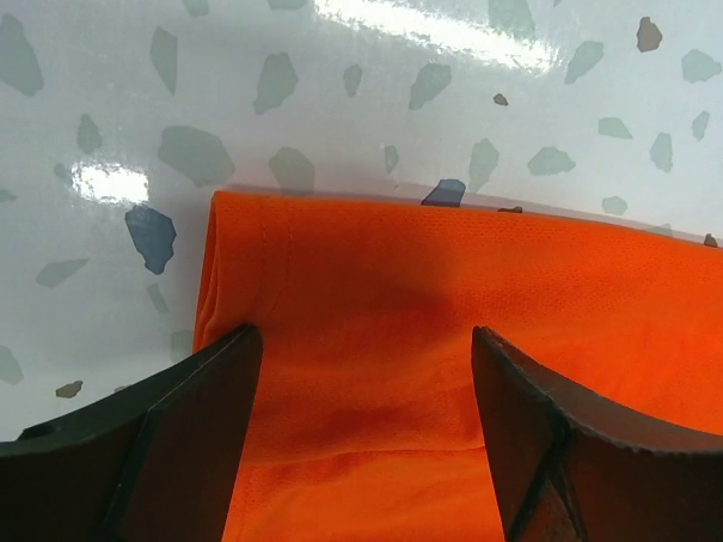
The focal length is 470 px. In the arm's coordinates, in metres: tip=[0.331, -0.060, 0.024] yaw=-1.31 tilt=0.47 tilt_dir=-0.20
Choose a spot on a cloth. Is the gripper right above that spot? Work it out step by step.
Cloth: pixel (365, 293)
Where the gripper would land: (360, 325)
Gap right in the picture ≈ 0.001 m
Gap up in the picture ≈ 0.012 m
Picture right, in the arm's axes = (cos(yaw), sin(yaw)) = (cos(-1.31), sin(-1.31)) = (0.258, -0.966)
Picture up, in the arm's axes = (-sin(yaw), cos(yaw)) = (0.966, 0.258)
Move = gap right × picture right + gap up × picture up = 0.001 × (0.258, -0.966) + 0.012 × (0.966, 0.258) = (0.012, 0.002) m
Target = tip + move = (0.331, -0.060) + (0.012, 0.002) = (0.343, -0.058) m
Length of the move = √(0.012² + 0.002²) = 0.012 m
Lined up (within 0.02 m)? 0.012 < 0.02, so yes
